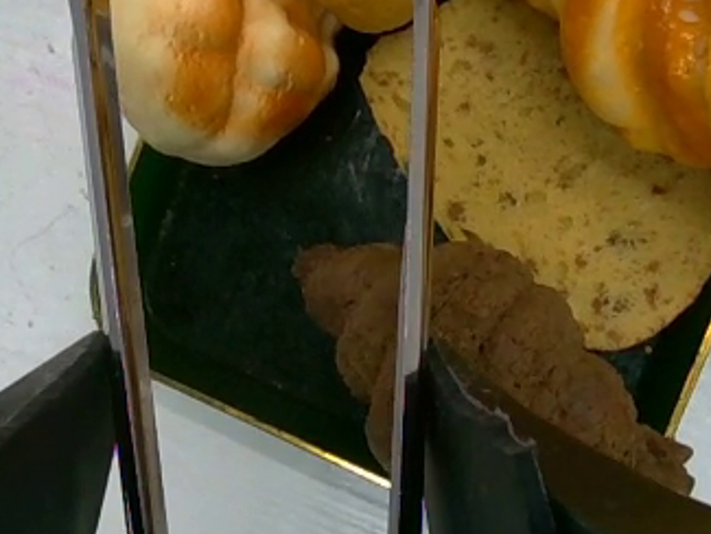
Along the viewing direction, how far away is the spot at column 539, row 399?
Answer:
I'd say 21.0cm.
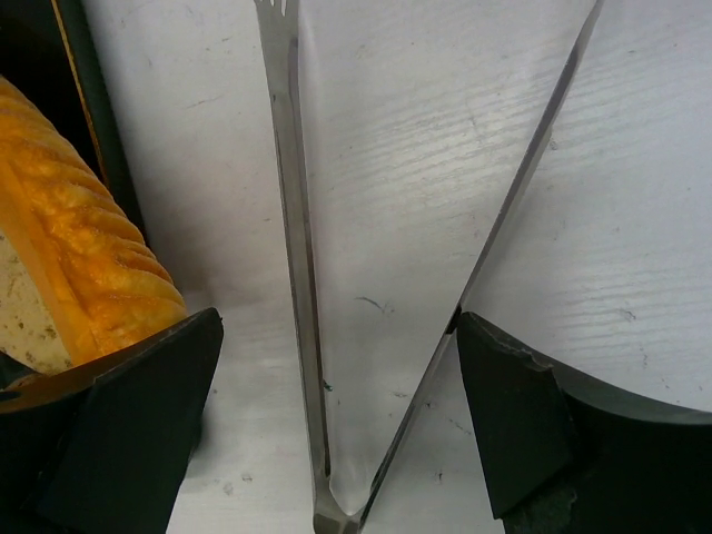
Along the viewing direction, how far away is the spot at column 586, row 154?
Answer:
I'd say 15.0cm.
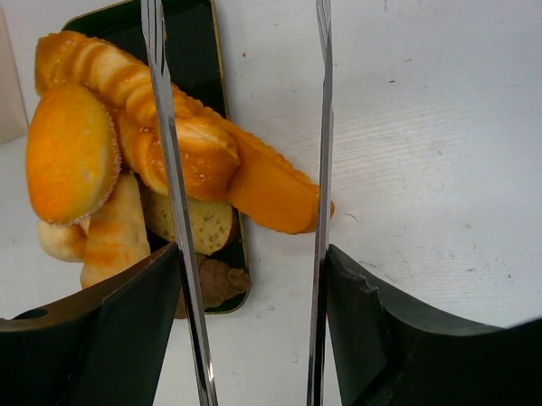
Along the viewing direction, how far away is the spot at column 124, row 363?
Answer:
I'd say 8.8cm.
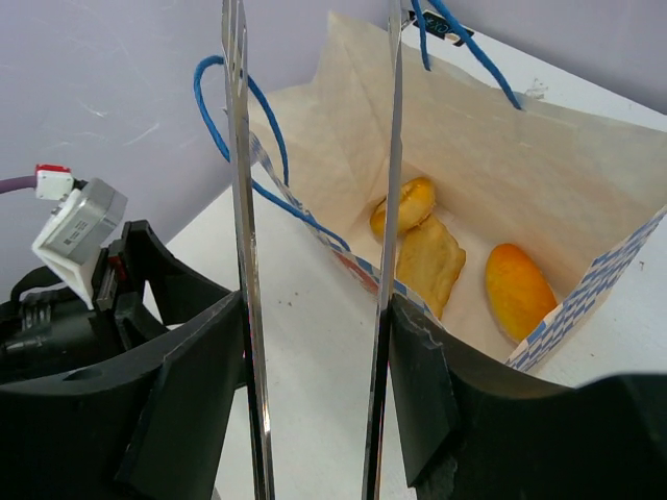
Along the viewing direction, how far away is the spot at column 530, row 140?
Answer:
I'd say 27.4cm.
